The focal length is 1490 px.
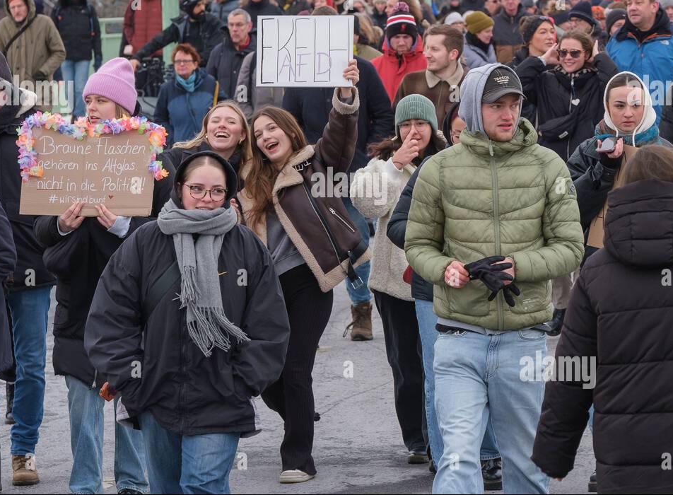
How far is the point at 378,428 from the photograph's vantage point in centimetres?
846

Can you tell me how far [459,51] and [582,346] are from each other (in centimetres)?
473

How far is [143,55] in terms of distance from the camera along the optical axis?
54.1ft

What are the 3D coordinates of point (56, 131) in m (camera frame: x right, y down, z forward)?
(-1.33, -0.55, 7.07)

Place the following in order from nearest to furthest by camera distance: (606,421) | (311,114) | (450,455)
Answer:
(606,421) → (450,455) → (311,114)

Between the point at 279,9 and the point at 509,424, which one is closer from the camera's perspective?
the point at 509,424

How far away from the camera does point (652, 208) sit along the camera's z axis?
484 centimetres

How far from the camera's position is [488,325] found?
19.4ft

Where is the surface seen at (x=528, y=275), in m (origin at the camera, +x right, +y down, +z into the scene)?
(0.75, 0.11, 5.84)

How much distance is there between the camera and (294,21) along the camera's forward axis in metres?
9.06

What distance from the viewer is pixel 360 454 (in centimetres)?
794

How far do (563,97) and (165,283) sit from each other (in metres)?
4.12

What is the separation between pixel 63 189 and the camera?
6878 mm

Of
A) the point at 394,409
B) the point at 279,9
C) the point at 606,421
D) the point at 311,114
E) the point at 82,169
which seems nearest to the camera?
the point at 606,421

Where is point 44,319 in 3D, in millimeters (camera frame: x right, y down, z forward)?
(-1540, 382, 7881)

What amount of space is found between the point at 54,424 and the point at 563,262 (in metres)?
3.96

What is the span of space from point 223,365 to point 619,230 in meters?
1.62

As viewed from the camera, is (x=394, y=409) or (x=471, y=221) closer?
(x=471, y=221)

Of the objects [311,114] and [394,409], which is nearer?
[394,409]

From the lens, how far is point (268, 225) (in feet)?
25.0

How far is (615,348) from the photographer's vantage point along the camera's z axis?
4898 mm

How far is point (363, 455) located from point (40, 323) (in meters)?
1.84

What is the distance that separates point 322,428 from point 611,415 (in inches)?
147
